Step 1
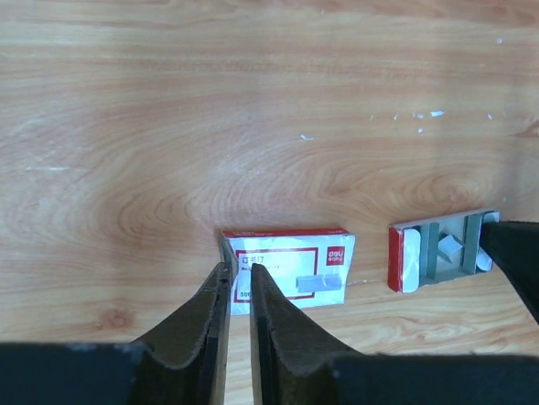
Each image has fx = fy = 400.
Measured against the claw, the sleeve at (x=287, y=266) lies right.
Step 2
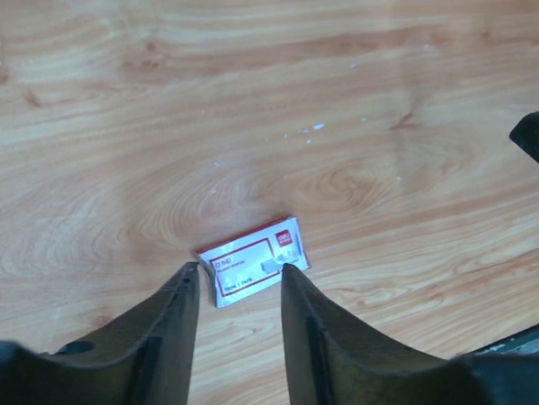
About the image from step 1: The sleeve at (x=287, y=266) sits 8 in from the camera.
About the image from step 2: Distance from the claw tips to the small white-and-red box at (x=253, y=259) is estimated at 5 in.
